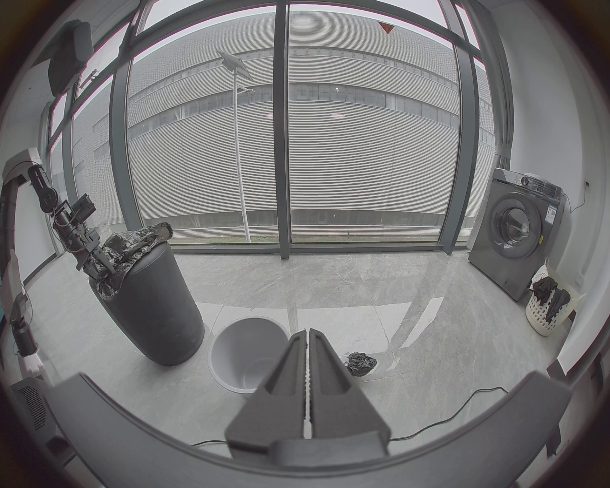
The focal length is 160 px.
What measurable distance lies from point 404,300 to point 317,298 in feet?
0.455

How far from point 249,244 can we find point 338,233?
0.204 meters

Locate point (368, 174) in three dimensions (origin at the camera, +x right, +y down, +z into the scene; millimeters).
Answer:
(133, -144, 311)

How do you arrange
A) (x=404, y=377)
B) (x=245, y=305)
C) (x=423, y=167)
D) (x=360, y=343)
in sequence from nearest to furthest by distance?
(x=404, y=377) < (x=360, y=343) < (x=245, y=305) < (x=423, y=167)

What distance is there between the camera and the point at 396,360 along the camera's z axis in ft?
0.476

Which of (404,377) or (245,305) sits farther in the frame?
(245,305)

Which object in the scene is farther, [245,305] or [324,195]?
[324,195]

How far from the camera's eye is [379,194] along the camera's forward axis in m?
0.329

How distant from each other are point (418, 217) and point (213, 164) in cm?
48.5

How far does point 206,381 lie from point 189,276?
212mm

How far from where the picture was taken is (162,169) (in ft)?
0.970

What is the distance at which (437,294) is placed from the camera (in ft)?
0.752

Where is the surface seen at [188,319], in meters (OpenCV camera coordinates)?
(-0.122, 0.079, 0.141)

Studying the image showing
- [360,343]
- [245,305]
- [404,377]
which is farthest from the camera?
[245,305]

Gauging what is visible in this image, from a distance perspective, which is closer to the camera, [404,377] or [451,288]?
[404,377]

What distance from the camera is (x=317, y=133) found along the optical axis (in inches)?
10.93

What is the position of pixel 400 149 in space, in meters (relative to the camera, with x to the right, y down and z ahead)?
(0.202, -0.199, 0.284)

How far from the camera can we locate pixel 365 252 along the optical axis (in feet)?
1.155

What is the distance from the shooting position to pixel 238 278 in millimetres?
278

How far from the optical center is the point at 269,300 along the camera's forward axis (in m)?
0.236

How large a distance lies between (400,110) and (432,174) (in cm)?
15.9

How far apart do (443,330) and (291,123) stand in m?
0.421

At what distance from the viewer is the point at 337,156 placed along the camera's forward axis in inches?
11.68
